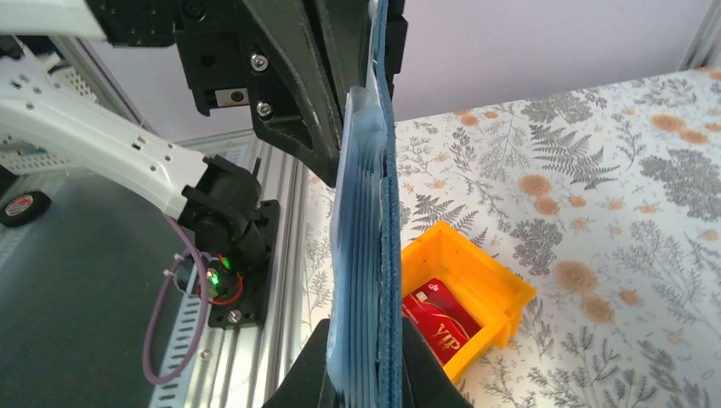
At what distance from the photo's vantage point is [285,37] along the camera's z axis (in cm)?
11.7

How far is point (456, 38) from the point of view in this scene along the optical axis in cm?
59.5

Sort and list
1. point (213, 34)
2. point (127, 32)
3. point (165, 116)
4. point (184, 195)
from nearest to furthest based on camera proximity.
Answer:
1. point (213, 34)
2. point (127, 32)
3. point (184, 195)
4. point (165, 116)

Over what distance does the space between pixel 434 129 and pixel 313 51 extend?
20.93 inches

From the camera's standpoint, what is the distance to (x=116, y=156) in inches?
13.67

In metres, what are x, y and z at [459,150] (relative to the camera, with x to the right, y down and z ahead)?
(0.154, -0.089, 0.577)

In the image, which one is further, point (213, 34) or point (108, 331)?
point (108, 331)

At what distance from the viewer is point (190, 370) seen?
409mm

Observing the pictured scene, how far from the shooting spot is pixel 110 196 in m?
0.646

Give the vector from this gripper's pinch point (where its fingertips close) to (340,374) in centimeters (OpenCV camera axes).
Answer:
(-0.6, -0.5, -3.3)

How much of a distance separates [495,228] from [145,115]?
0.643 meters

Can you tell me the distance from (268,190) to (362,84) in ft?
1.641

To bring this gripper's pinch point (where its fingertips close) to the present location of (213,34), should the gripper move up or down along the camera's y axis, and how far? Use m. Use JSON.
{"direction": "up", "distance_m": 0.105}

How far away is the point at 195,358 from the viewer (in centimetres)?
41.8

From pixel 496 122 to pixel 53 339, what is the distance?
0.709 meters

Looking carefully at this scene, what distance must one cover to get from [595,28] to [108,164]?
0.722 meters

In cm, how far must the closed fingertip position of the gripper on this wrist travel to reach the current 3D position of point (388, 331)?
2.8

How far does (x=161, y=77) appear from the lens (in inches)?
24.60

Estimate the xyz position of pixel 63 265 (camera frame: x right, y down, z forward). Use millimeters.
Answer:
(-455, 89, 550)

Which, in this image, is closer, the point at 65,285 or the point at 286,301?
the point at 286,301

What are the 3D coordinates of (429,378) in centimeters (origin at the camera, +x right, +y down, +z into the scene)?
(1.1, 2.9, 6.1)

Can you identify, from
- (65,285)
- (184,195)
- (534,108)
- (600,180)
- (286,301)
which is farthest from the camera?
(534,108)

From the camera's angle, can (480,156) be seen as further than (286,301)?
Yes

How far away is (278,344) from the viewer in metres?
0.417

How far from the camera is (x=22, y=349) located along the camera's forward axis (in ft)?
1.517

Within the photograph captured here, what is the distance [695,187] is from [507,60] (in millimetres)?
332

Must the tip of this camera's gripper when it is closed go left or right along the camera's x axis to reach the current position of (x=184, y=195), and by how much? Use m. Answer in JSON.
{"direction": "left", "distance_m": 0.180}
